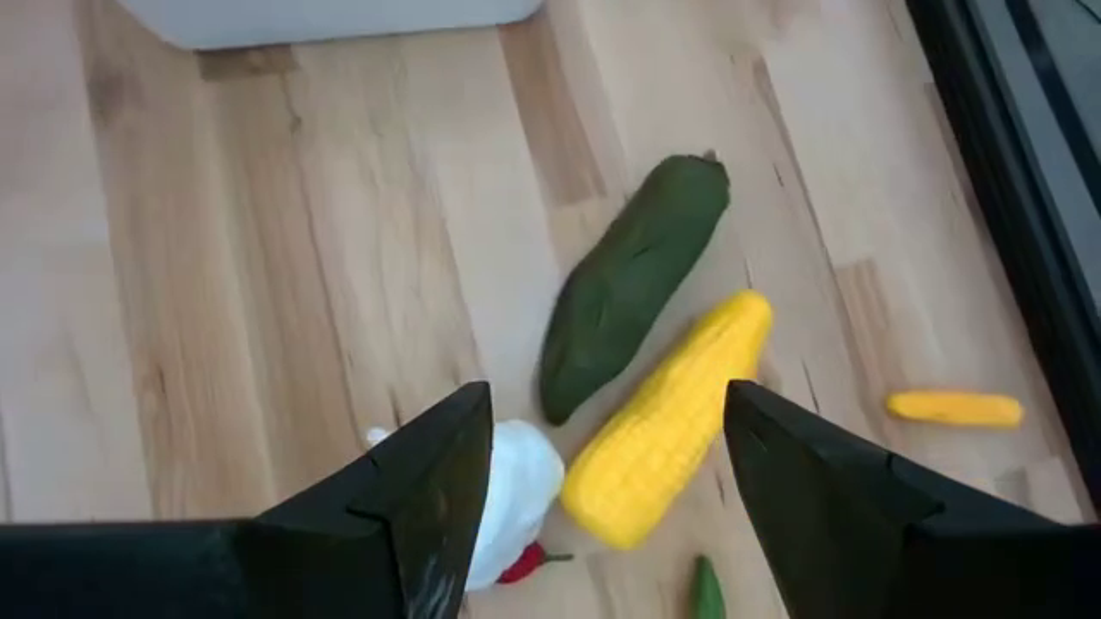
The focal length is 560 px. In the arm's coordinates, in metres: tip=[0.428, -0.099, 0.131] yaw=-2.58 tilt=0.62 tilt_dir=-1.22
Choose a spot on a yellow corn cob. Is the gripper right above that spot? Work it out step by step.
Yellow corn cob: pixel (670, 422)
Where the gripper would land: (547, 430)
Offset right in the picture ~ 0.046 m
Offset up in the picture ~ 0.003 m
Picture right, in the arm's axes = (cos(yaw), sin(yaw)) = (cos(-2.58), sin(-2.58)) = (-0.846, -0.533)
Picture up, in the arm's axes = (-sin(yaw), cos(yaw)) = (0.533, -0.846)
Move = offset right * picture right + offset up * picture up = 0.046 * (-0.846, -0.533) + 0.003 * (0.533, -0.846) = (-0.037, -0.027) m
Target = tip + move = (0.428, -0.099) + (-0.037, -0.027) = (0.391, -0.126) m
Length of the move = sqrt((-0.037)**2 + (-0.027)**2) = 0.046 m
Lined up (within 0.02 m)? 0.046 >= 0.02, so no
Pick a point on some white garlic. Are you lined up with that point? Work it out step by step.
White garlic: pixel (513, 490)
Where the gripper would land: (547, 430)
Offset right in the picture ~ -0.014 m
Offset up in the picture ~ -0.021 m
Picture right, in the arm's axes = (cos(yaw), sin(yaw)) = (cos(-2.58), sin(-2.58)) = (-0.846, -0.533)
Picture up, in the arm's axes = (-sin(yaw), cos(yaw)) = (0.533, -0.846)
Move = offset right * picture right + offset up * picture up = -0.014 * (-0.846, -0.533) + (-0.021) * (0.533, -0.846) = (0.001, 0.025) m
Target = tip + move = (0.428, -0.099) + (0.001, 0.025) = (0.429, -0.074) m
Length of the move = sqrt(0.001**2 + 0.025**2) = 0.025 m
Lined up (within 0.02 m)? 0.025 >= 0.02, so no
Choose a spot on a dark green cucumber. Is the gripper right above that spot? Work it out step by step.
Dark green cucumber: pixel (635, 284)
Where the gripper would land: (547, 430)
Offset right in the picture ~ 0.033 m
Offset up in the picture ~ 0.057 m
Picture right, in the arm's axes = (cos(yaw), sin(yaw)) = (cos(-2.58), sin(-2.58)) = (-0.846, -0.533)
Picture up, in the arm's axes = (-sin(yaw), cos(yaw)) = (0.533, -0.846)
Move = offset right * picture right + offset up * picture up = 0.033 * (-0.846, -0.533) + 0.057 * (0.533, -0.846) = (0.002, -0.066) m
Target = tip + move = (0.428, -0.099) + (0.002, -0.066) = (0.430, -0.165) m
Length of the move = sqrt(0.002**2 + (-0.066)**2) = 0.066 m
Lined up (within 0.02 m)? 0.066 >= 0.02, so no
